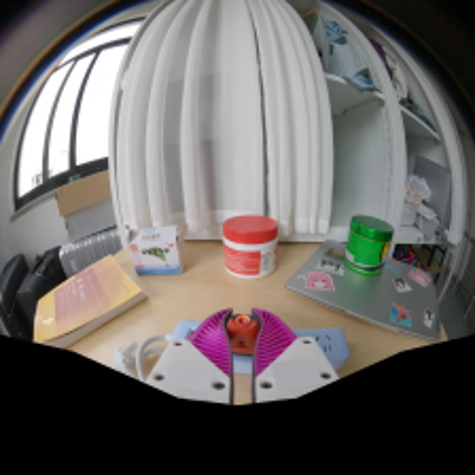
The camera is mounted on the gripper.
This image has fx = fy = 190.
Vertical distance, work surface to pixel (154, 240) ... 0.071 m
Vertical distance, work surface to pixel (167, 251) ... 0.050 m
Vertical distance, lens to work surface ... 0.194 m
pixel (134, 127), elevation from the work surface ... 0.297 m
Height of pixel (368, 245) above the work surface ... 0.073 m
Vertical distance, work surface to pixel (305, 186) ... 0.148 m
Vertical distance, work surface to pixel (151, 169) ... 0.195 m
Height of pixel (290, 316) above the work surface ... 0.000 m
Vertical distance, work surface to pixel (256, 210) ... 0.094 m
